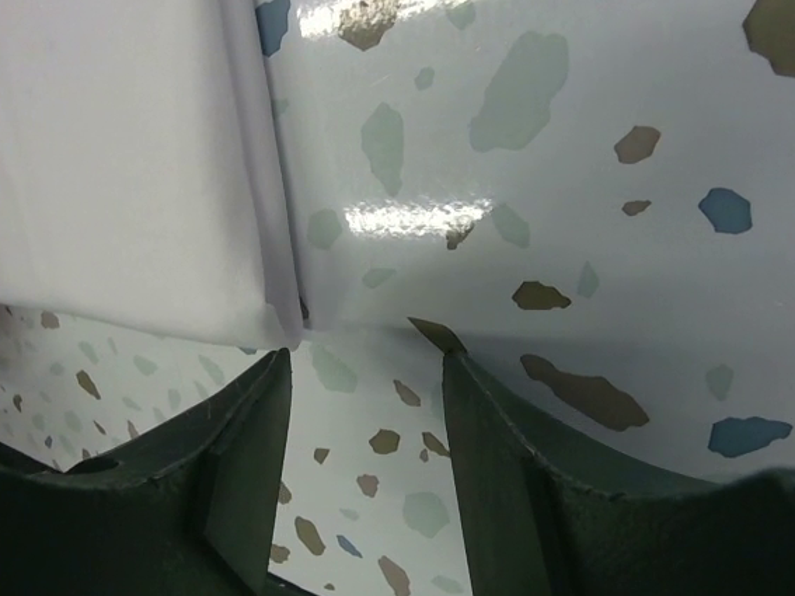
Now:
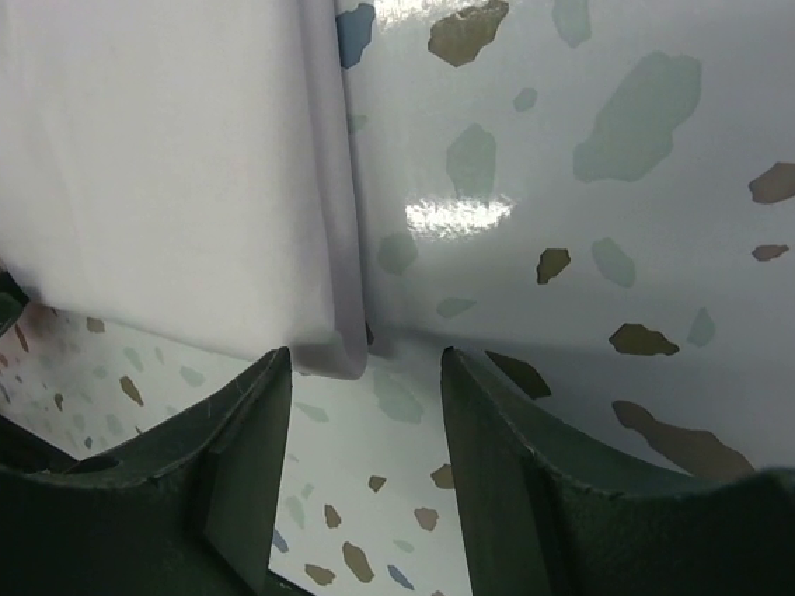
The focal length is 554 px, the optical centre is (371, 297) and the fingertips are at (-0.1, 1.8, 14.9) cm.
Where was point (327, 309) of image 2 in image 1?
[258, 283]
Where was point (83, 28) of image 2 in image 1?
[22, 25]
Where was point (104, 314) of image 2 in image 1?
[55, 307]
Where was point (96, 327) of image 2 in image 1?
[50, 323]
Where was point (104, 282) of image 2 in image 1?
[54, 275]
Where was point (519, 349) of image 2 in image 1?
[437, 313]
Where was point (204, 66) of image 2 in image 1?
[137, 57]
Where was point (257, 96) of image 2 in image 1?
[186, 84]
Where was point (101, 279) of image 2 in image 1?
[52, 273]
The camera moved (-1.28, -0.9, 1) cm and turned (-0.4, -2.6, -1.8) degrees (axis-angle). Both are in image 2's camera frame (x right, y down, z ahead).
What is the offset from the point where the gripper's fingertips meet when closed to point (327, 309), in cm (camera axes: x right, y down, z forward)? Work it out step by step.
Match in image 1: (258, 283)
Lens distortion: small
Corrected for the turn = (258, 283) rotated by (0.4, 2.6, 1.8) degrees = (284, 276)
Shift in x = 284 - 327 = -43 px
Pixels from centre = 284 - 371 = -87 px
Depth = (focal length * move right - pixels from centre * move ahead) / shift = (554 * (-1.28) - (-87) * 1) / (-43) = (-709.12 - (-87)) / (-43) = -622.12 / (-43) = 14.5 cm
Right of the camera = (x - centre x) * depth / focal length = (327 - 371) * 14.5 / 554 = -1.2 cm
Down from the camera = (y - centre y) * depth / focal length = (309 - 297) * 14.5 / 554 = 0.3 cm
From the fingertips = (right, down, depth) - fingertips = (-1.2, 0.3, 14.5) - (-0.1, 1.8, 14.9) = (-1.1, -1.5, -0.4) cm
Would closing now pinch that exact spot? maybe
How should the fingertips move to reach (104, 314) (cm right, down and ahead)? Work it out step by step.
Match in image 1: (55, 307)
Lens distortion: small
Corrected for the turn = (55, 307) rotated by (0.4, 2.6, 1.8) degrees = (87, 294)
Shift in y = 294 - 314 = -20 px
Pixels from centre = 294 - 297 = -3 px
Depth = (focal length * move down - pixels from centre * move ahead) / shift = (554 * (-0.9) - (-3) * 1) / (-20) = (-498.6 - (-3)) / (-20) = -495.6 / (-20) = 24.8 cm
Right of the camera: about -12.1 cm
Down from the camera: about 0.8 cm
From the fingertips = (right, down, depth) - fingertips = (-12.1, 0.8, 24.8) - (-0.1, 1.8, 14.9) = (-12.0, -1.0, 9.9) cm
Would closing now pinch that exact spot? no
